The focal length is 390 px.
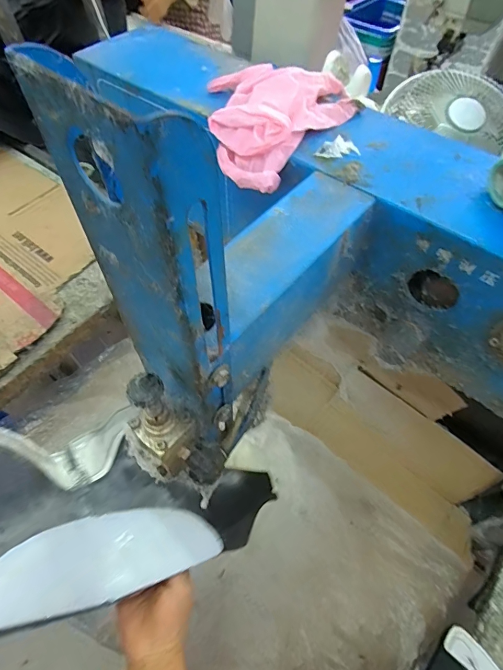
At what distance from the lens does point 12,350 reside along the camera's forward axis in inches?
23.99

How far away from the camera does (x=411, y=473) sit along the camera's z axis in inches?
24.45

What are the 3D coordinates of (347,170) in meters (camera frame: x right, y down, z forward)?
(0.075, -0.129, 0.305)

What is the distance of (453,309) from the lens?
31.2cm

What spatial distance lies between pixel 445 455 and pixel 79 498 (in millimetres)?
477

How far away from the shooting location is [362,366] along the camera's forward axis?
559 millimetres

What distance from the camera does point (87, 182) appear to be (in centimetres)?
13.1

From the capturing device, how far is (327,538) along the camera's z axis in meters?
0.557

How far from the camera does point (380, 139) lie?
1.097 ft

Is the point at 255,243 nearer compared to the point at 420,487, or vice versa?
the point at 255,243

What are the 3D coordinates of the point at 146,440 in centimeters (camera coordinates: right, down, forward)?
(-7.0, 7.0, 25.8)

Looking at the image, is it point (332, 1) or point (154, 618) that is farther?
point (332, 1)

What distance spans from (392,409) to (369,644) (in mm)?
299

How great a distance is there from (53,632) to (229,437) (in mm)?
1153

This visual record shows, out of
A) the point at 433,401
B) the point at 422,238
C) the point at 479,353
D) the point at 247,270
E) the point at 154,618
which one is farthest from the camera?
the point at 433,401

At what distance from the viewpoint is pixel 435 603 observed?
1.695ft

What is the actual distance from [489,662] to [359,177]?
529mm

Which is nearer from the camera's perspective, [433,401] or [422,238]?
[422,238]

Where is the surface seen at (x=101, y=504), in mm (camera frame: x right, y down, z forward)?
(-154, 175, 401)

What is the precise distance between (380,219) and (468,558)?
1.688ft

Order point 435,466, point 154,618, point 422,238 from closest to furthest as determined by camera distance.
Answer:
point 422,238 → point 154,618 → point 435,466

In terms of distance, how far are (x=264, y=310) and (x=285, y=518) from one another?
44.8cm

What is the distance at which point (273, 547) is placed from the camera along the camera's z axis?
556 mm
